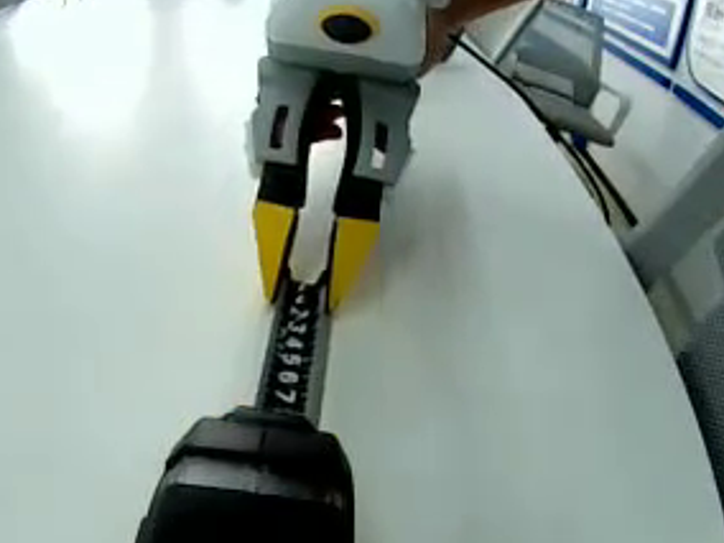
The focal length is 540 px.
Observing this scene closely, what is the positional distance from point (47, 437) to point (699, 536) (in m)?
0.32

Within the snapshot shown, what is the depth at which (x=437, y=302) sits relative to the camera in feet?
1.01

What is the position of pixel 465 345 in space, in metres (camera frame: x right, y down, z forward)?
(0.056, 0.037, 0.284)

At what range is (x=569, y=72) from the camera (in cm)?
250.3

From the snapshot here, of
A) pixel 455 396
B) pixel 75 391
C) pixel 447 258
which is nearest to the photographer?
pixel 75 391

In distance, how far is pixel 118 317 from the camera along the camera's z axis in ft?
0.82

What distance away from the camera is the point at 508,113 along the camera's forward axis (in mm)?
675

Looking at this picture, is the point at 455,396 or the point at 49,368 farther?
the point at 455,396

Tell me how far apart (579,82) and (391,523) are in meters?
2.76

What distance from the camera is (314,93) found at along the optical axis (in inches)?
10.92

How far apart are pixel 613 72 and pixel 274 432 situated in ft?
9.62

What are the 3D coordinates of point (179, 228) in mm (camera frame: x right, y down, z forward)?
(-111, -30, 321)

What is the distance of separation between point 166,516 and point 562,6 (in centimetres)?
311.0

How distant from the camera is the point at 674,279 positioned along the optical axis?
393 mm

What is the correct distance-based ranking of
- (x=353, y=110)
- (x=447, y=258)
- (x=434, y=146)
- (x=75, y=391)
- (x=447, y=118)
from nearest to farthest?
(x=75, y=391) < (x=353, y=110) < (x=447, y=258) < (x=434, y=146) < (x=447, y=118)

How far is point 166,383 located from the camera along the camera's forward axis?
22.3cm

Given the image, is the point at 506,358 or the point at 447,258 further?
the point at 447,258

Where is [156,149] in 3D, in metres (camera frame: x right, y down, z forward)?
(-0.161, -0.107, 0.413)

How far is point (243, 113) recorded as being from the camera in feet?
1.64

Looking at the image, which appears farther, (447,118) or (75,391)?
(447,118)

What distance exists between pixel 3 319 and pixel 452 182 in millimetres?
350

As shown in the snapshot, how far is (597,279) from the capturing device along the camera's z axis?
377mm

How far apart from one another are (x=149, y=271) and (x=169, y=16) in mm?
858
